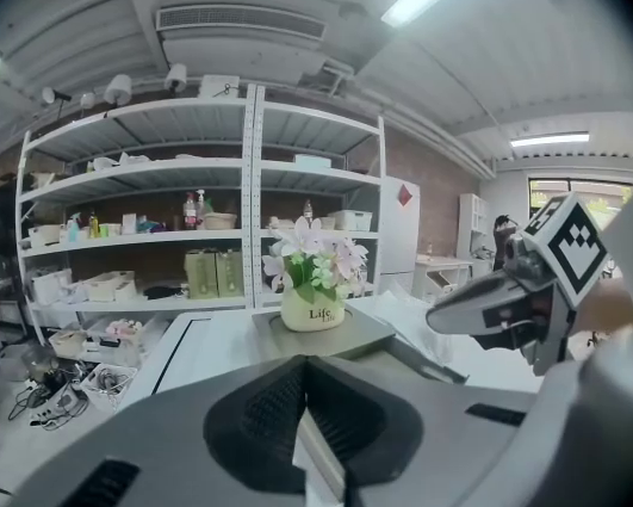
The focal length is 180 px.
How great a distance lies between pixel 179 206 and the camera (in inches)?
52.86

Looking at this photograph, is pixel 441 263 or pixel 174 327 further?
pixel 441 263

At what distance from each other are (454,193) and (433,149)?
36.84 inches

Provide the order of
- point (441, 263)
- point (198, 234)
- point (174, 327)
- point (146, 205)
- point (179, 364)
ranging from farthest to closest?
point (441, 263) > point (146, 205) > point (198, 234) > point (174, 327) > point (179, 364)

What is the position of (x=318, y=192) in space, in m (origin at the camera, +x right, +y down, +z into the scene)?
(0.030, -0.627, 1.824)

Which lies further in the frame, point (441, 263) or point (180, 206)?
point (441, 263)

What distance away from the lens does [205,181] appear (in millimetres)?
1241

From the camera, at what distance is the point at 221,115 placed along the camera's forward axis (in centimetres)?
100.6

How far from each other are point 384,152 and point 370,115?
3.702 feet

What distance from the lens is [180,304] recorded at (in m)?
0.888

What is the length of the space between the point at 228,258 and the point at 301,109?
3.640ft

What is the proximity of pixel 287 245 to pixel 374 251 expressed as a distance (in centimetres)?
131.6

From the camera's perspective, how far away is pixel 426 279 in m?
1.983

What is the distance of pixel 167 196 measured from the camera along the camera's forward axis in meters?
1.278

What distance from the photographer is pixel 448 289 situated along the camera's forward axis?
1826 millimetres

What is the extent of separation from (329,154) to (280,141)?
0.540 metres

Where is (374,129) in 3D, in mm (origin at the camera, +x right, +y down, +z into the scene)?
(478, -994, 1290)

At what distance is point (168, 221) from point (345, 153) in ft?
6.142

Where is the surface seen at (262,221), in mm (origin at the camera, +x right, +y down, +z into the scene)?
(-514, -318, 1687)

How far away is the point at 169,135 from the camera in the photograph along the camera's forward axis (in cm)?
109.1

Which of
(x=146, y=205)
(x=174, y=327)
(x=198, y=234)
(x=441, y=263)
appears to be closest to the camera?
(x=174, y=327)

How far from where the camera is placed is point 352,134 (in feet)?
4.562

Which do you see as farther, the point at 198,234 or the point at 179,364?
the point at 198,234
